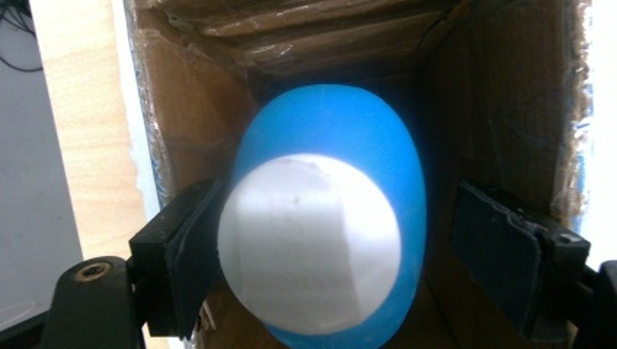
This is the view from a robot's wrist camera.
Q1. Does point (560, 50) or point (35, 234) sit farther from the camera?
A1. The farther one is point (35, 234).

Q2. is point (510, 173) closer than 3 centimetres to the camera
Yes or no?
A2. no

Q3. Say the depth of point (582, 326).
A3. 5.6 centimetres, roughly.

Q4. Find the real distance, not the image one, between point (111, 108) and point (582, 326).
A4. Just about 32.9 centimetres.

Q5. Work out whether point (526, 259) or point (111, 108) is the more distant one.
A5. Point (111, 108), by depth.

